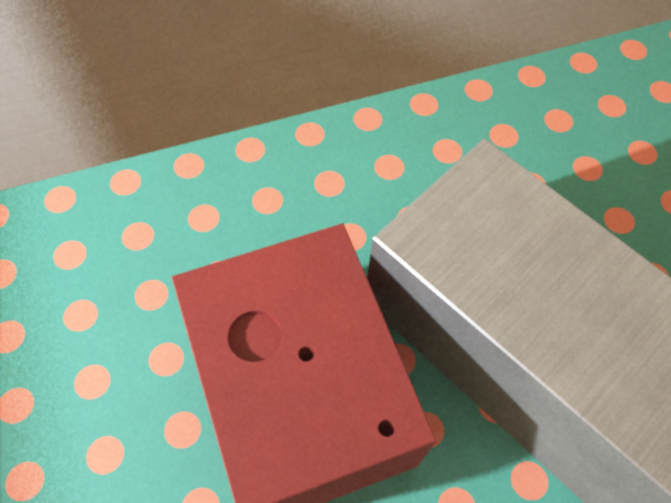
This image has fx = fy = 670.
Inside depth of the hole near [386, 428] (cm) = 1
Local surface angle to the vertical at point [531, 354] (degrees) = 90
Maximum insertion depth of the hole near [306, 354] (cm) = 1
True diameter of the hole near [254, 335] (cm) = 2
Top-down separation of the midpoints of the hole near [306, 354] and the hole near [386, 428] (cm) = 4
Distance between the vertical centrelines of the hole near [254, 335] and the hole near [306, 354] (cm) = 2
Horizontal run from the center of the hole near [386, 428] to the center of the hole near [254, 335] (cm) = 6
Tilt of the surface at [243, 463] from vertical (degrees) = 90
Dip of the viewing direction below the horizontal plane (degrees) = 63
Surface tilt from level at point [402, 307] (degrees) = 90
